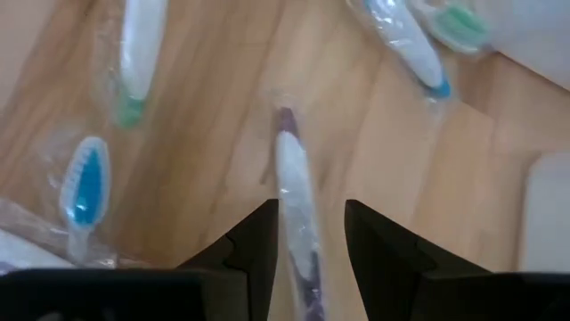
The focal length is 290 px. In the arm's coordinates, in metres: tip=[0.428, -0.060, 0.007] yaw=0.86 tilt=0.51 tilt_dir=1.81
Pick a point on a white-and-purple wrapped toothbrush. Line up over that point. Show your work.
White-and-purple wrapped toothbrush: at (293, 179)
Going straight down, the gripper lands at: (299, 207)
Error right in the image ≈ -0.003 m
Error up in the image ≈ 0.012 m
Image right, in the arm's axes = (cos(yaw), sin(yaw)) = (cos(0.86), sin(0.86)) = (0.652, 0.758)
Image up, in the arm's axes = (-sin(yaw), cos(yaw)) = (-0.758, 0.652)
Move = error right × image right + error up × image up = -0.003 × (0.652, 0.758) + 0.012 × (-0.758, 0.652) = (-0.011, 0.006) m
Goal = tip + move = (0.428, -0.060) + (-0.011, 0.006) = (0.417, -0.054) m
Length of the move = √((-0.011)² + 0.006²) = 0.013 m
Lined up before the move (within 0.02 m)? 0.013 < 0.02, so yes
